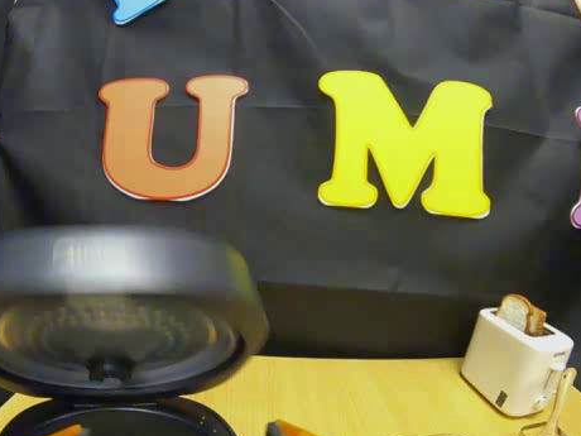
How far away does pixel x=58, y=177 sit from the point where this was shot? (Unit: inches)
29 in

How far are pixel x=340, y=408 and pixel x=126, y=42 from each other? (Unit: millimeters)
920 mm

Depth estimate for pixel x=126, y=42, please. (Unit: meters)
0.76 m

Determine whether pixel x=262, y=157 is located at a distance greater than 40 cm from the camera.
Yes

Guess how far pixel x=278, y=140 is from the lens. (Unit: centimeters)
75 cm

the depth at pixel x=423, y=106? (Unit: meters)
0.70 m

